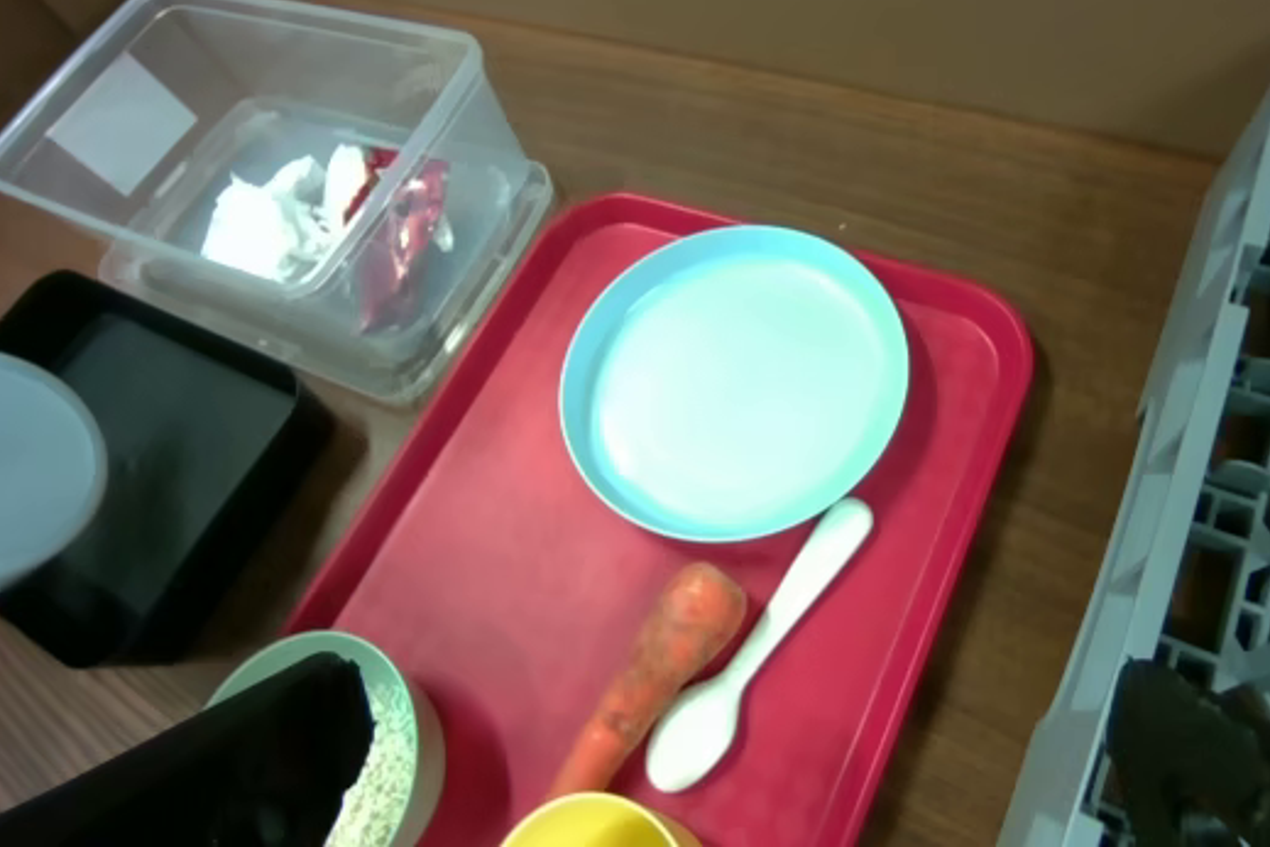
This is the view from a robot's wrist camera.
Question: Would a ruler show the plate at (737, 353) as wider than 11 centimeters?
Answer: yes

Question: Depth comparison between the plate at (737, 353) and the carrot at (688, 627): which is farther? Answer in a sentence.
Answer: Ranking the plate at (737, 353) and the carrot at (688, 627) by depth, the farther comes out as the plate.

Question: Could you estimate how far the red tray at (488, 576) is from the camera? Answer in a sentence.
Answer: From the viewpoint of this photo, the red tray at (488, 576) is 41.2 centimeters away.

